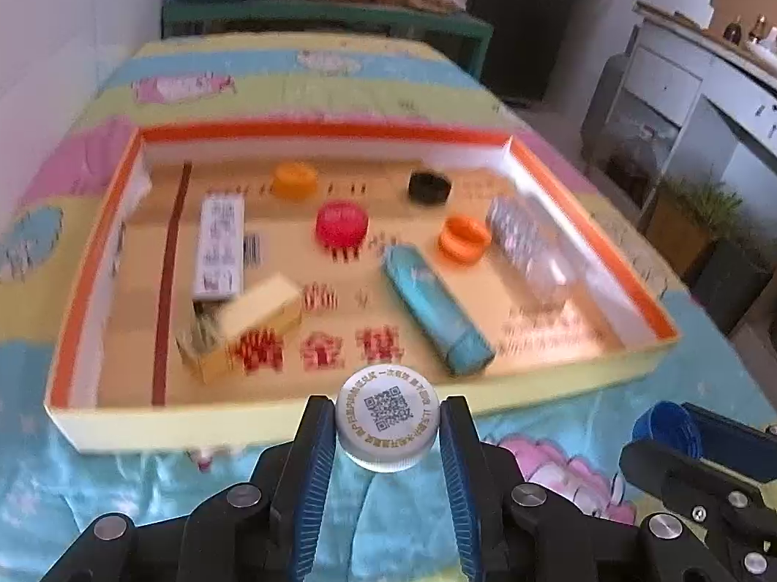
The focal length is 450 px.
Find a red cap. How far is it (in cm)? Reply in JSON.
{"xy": [344, 222], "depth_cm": 25.1}
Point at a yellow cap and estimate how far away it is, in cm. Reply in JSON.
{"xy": [295, 179], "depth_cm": 28.2}
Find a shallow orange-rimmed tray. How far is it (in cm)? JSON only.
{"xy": [120, 390], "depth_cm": 16.8}
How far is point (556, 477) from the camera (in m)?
0.176
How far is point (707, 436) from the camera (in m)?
0.139
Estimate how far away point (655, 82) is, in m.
1.165
